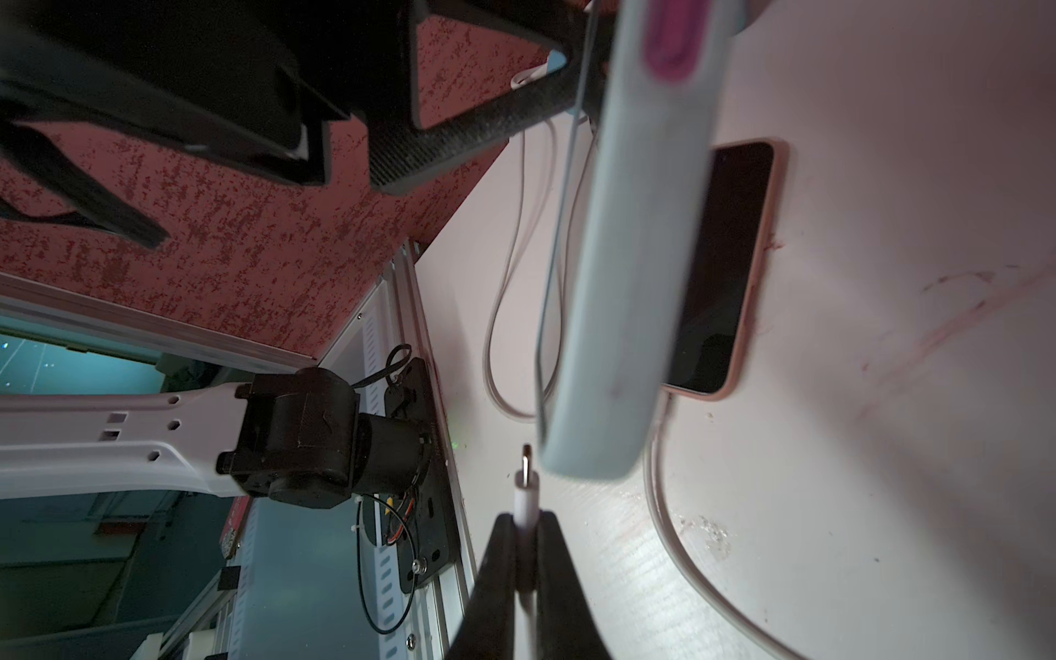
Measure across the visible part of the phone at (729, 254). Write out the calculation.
Real size ≈ 14.7 cm
Edge pixels: (698, 398), (754, 140)
Size in the image = √((754 − 698)² + (398 − 140)²) = 264 px
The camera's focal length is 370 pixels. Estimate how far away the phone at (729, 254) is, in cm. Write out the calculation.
Depth = focal length × real size ÷ size in the image = 370 × 14.7 ÷ 264 = 20.6 cm
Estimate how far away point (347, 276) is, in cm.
57.6
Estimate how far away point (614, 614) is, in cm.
20.5
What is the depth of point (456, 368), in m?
0.377
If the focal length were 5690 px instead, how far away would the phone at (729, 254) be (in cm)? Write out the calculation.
Depth = focal length × real size ÷ size in the image = 5690 × 14.7 ÷ 264 = 316.8 cm
